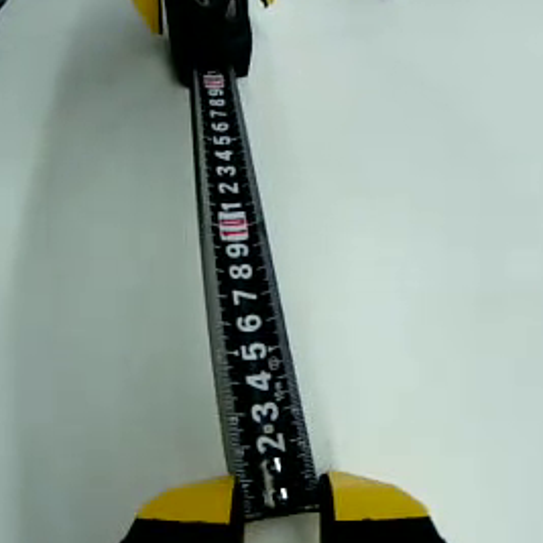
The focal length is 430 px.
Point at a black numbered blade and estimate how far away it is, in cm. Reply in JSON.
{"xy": [265, 434], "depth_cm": 11.7}
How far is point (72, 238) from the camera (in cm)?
17.8
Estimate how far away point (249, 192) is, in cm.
16.4
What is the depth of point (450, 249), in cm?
16.8
